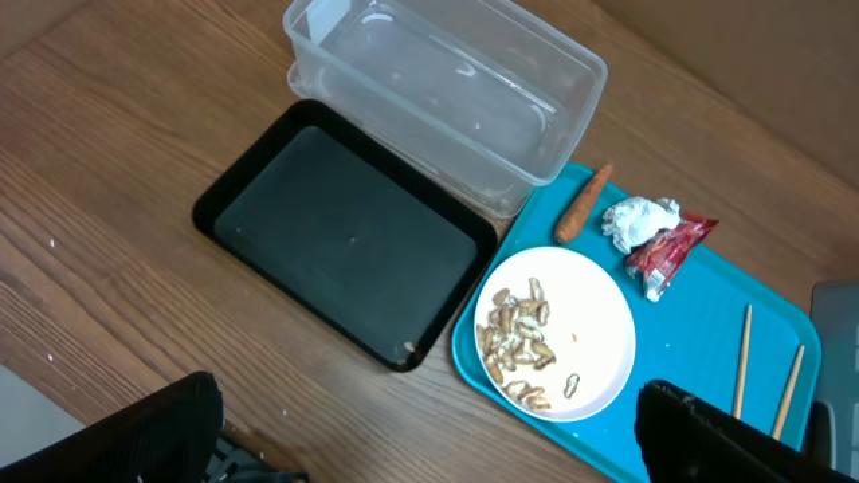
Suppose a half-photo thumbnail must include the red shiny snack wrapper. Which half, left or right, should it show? right
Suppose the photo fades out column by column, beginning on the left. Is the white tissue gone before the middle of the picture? no
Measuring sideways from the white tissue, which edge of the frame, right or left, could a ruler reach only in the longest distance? left
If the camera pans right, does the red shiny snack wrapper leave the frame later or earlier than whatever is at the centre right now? later
